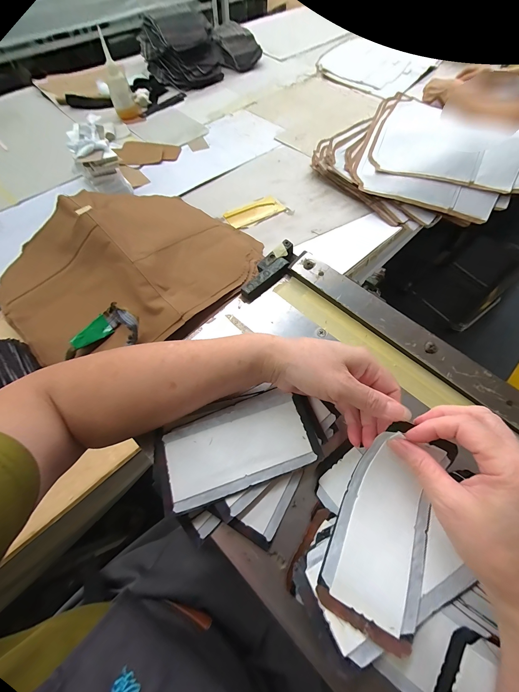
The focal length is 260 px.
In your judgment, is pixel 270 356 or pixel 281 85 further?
pixel 281 85

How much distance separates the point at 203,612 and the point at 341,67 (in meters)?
1.64

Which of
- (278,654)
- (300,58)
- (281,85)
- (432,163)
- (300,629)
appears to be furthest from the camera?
(300,58)

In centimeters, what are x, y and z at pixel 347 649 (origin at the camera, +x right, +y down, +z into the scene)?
(6.3, 21.8, 18.9)

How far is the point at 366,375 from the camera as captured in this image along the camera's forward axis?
0.23 metres

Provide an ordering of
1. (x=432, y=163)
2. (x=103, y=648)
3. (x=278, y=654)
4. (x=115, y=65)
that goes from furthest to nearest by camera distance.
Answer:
(x=115, y=65)
(x=432, y=163)
(x=278, y=654)
(x=103, y=648)

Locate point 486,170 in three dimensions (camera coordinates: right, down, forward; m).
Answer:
(0.488, -0.377, 0.568)

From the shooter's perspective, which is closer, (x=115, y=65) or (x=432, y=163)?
(x=432, y=163)

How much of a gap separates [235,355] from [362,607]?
0.22 meters

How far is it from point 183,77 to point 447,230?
4.055 ft

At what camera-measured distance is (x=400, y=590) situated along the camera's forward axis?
204mm

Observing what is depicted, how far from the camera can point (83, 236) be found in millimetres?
471

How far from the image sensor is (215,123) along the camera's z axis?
86.0 cm

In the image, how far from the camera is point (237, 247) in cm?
53.4

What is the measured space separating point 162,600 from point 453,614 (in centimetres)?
32.0

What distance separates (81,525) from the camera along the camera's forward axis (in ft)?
1.39

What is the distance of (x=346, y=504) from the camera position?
0.23 m

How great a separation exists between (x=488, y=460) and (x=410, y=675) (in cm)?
17.0

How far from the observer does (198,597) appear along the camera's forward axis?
0.34m

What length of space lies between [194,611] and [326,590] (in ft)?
0.76

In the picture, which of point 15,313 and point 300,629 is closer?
point 300,629

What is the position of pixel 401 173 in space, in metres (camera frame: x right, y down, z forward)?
(0.329, -0.400, 0.611)

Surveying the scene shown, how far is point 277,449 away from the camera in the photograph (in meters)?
0.26
